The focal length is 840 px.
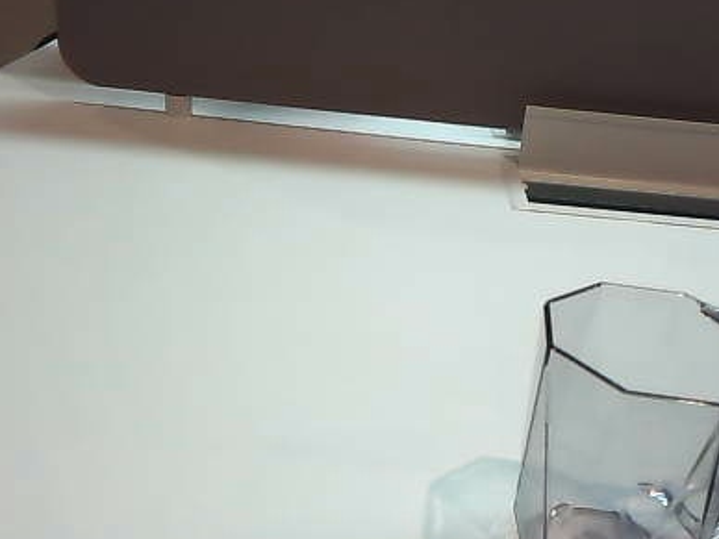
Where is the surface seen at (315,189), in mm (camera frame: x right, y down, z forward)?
(-34, -62, 661)

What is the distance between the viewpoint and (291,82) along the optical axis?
770 millimetres

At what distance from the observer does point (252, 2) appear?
0.738 meters

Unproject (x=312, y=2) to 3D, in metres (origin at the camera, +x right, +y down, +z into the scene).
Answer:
(-0.040, -0.229, 0.733)

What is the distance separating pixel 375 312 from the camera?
0.492 m

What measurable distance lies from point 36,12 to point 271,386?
8.217ft

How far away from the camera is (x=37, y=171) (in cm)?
64.9

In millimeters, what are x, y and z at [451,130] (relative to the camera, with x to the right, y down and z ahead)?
(87, -131, 791)

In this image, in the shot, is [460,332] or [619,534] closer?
[619,534]

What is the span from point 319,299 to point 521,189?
0.874 feet

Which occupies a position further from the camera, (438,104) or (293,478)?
(438,104)

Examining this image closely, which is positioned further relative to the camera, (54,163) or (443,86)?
(443,86)

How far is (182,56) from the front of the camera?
2.523 ft

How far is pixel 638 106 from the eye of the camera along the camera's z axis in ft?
2.451

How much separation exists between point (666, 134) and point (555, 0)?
150 mm

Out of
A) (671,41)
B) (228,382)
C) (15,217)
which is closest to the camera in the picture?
(228,382)

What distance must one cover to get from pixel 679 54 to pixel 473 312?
0.370m

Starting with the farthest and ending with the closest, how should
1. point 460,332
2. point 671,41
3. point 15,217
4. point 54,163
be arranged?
point 671,41 > point 54,163 > point 15,217 > point 460,332

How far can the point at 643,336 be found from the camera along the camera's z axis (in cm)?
30.9

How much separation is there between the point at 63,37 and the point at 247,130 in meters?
0.178

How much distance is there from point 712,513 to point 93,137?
59.4 cm

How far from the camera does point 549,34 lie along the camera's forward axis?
724 mm

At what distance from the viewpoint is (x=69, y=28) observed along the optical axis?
2.524 feet
